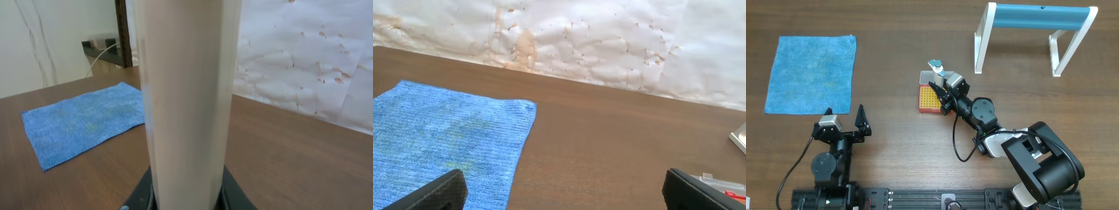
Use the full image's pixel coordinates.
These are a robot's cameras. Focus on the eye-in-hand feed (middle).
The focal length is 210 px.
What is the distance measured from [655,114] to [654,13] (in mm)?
256

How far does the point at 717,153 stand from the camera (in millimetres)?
428

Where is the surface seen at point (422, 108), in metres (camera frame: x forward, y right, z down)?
(0.390, -0.253, 0.007)

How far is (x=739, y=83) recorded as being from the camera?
609 mm

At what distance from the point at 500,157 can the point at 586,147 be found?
0.486 ft

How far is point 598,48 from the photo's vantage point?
22.95 inches

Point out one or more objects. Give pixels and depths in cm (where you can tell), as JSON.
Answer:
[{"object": "tip box", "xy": [742, 196]}, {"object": "cloth", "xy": [434, 136], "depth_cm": 33.6}]

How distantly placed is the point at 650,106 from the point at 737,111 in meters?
0.298

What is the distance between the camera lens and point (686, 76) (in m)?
0.606

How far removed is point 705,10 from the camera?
529mm

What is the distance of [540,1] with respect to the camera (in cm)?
54.0

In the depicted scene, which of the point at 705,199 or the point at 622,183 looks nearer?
the point at 705,199

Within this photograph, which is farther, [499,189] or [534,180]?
[534,180]

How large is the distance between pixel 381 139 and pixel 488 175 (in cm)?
17.6

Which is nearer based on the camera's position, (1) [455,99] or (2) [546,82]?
(1) [455,99]

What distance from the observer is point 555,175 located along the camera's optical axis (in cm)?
31.2

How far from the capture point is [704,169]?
1.244ft

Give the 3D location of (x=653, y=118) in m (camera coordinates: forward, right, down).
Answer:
(0.506, 0.226, 0.033)
